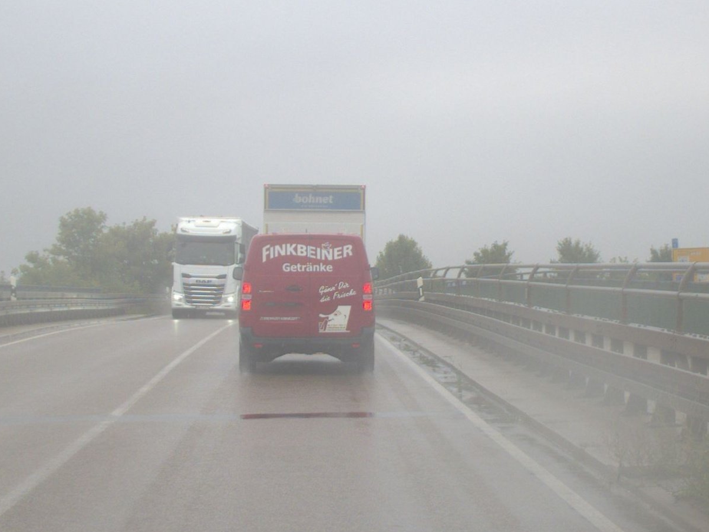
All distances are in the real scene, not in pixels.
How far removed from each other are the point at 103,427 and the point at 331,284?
330 inches

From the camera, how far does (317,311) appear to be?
26178 millimetres

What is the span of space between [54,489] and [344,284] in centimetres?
1325

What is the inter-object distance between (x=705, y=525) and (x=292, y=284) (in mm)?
15486

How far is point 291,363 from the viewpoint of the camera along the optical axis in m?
26.4

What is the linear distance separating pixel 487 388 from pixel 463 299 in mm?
17590

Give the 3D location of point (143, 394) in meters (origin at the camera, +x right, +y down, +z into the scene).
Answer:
(-2.36, 1.43, 22.54)

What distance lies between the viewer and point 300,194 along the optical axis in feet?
163

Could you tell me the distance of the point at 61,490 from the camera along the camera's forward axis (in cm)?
1335

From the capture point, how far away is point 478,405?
21.0m

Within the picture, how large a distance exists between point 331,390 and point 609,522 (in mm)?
14907

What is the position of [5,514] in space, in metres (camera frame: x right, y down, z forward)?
(-2.08, 1.46, 11.99)

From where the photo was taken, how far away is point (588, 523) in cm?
1169

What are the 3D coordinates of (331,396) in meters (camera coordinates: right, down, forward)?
(-0.30, 1.70, 26.40)

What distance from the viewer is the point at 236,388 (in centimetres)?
2377

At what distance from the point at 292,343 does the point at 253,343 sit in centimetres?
52

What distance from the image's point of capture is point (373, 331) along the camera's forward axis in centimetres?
2644

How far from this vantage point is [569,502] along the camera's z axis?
12.8 m
